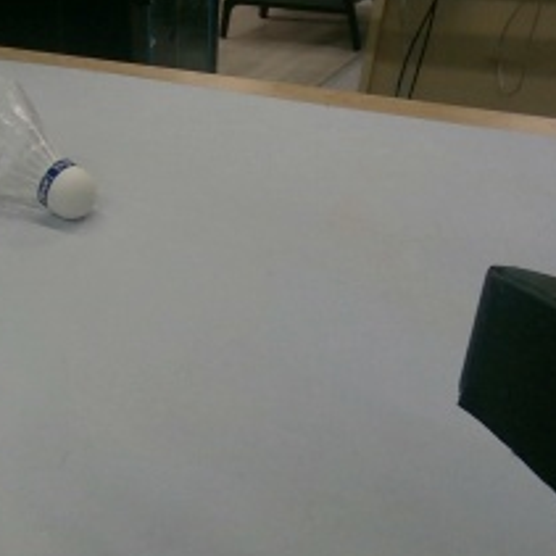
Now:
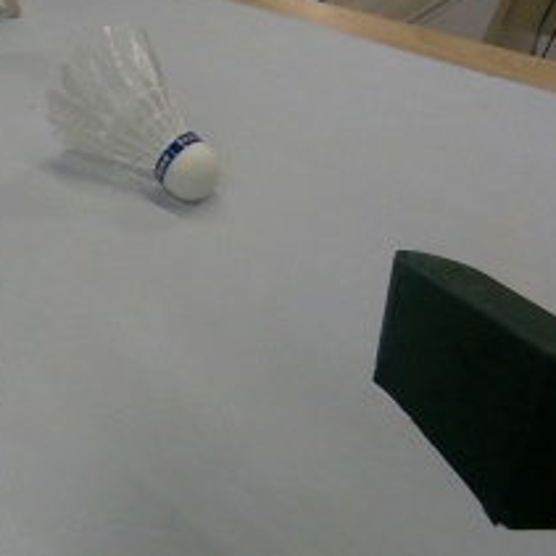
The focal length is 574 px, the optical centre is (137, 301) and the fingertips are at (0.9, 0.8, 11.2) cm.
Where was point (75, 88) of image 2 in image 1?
out of view
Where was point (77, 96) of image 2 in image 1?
out of view
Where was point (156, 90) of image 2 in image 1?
[32, 128]
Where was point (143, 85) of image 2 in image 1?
[19, 124]
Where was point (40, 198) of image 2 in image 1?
out of view
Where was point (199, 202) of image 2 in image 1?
[83, 219]
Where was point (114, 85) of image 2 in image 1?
out of view
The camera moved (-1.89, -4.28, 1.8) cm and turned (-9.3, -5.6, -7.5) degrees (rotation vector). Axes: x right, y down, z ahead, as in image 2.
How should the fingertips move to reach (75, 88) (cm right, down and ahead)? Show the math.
Match in image 1: out of view, so can't triangulate
Estimated depth ≈ 25.2 cm
Right of the camera = (x − centre x) × depth / focal length = (75 − 137) × 25.2 / 574 = -2.7 cm
Down from the camera = (y − centre y) × depth / focal length = (88 − 301) × 25.2 / 574 = -9.4 cm
From the fingertips = (right, down, depth) − fingertips = (-2.7, -9.4, 25.2) − (0.9, 0.8, 11.2) = (-3.6, -10.2, 14.0) cm
Is that point where the fingertips would close? no
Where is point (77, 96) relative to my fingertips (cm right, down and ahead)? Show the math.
Match in image 1: out of view, so can't triangulate
Estimated depth ≈ 25.3 cm
Right of the camera = (x − centre x) × depth / focal length = (77 − 137) × 25.3 / 574 = -2.6 cm
Down from the camera = (y − centre y) × depth / focal length = (96 − 301) × 25.3 / 574 = -9.0 cm
From the fingertips = (right, down, depth) − fingertips = (-2.6, -9.0, 25.3) − (0.9, 0.8, 11.2) = (-3.5, -9.8, 14.1) cm
Is that point where the fingertips would close? no
